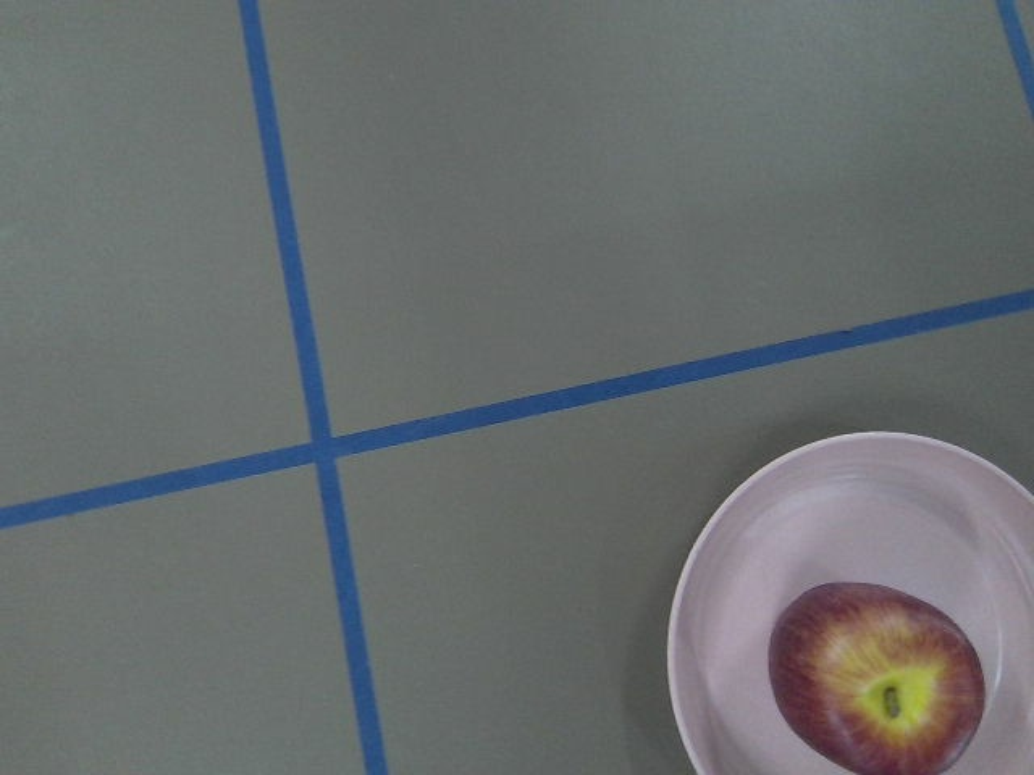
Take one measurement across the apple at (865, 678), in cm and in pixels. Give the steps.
Physical size ≈ 8.0 cm
Opposite edges: (771, 678), (983, 678)
Apparent size = 983 − 771 = 212 px
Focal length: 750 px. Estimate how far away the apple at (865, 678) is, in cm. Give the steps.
Depth = focal length × physical size / apparent size = 750 × 8.0 / 212 = 28.3 cm
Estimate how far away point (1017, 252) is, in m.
0.365
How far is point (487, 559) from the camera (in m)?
0.338
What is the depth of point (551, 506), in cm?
34.2
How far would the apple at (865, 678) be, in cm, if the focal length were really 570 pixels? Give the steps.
Depth = focal length × physical size / apparent size = 570 × 8.0 / 212 = 21.5 cm
